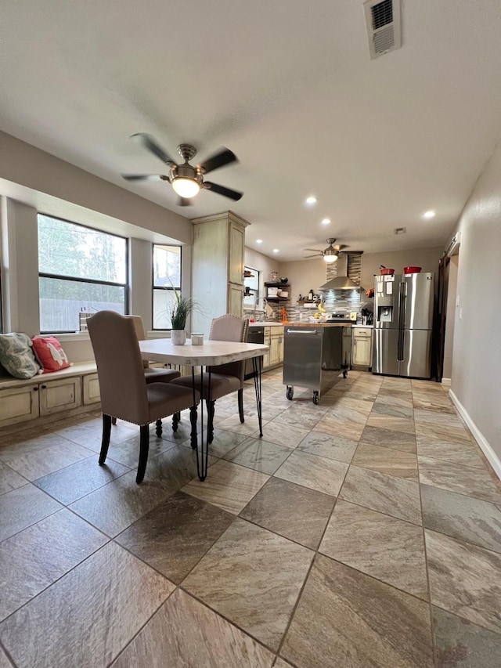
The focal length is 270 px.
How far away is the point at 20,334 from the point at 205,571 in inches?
112

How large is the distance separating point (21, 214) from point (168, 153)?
5.51 feet

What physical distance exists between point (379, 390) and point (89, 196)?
4.49 m

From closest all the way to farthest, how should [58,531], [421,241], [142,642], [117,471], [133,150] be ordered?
[142,642] < [58,531] < [117,471] < [133,150] < [421,241]

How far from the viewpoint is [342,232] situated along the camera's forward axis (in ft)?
15.4

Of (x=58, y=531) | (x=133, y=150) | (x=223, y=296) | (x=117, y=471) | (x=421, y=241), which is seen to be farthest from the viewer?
(x=421, y=241)

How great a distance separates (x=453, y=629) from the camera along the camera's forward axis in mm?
884

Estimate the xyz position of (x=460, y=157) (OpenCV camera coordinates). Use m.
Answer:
(1.93, -1.62, 2.44)

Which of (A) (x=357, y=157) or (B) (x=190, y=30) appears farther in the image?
(A) (x=357, y=157)

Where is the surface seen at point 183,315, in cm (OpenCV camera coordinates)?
(-55, -16, 220)

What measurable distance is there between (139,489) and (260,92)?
2.67 m

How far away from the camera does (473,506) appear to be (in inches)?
58.6

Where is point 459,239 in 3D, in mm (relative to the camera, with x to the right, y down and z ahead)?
(2736, -1237, 3473)

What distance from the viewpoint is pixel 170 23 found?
1.39 m

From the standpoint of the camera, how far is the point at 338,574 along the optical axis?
1073 mm

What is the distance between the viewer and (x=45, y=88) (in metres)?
1.79

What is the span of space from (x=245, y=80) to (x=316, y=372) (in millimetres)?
2716

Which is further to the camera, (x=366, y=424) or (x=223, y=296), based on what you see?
(x=223, y=296)

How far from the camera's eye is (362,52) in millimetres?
1512

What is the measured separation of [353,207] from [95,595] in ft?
14.0

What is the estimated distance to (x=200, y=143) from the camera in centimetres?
232

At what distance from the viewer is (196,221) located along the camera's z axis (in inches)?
166
